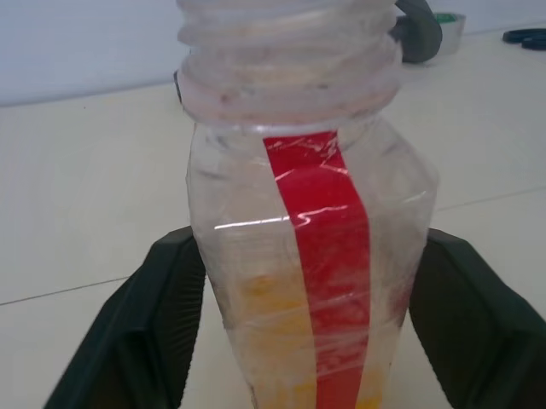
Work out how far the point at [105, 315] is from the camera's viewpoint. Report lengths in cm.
6.1

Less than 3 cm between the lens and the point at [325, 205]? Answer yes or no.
No

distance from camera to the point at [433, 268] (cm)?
7.4

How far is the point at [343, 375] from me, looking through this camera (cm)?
7.9

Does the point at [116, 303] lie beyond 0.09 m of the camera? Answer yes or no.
No

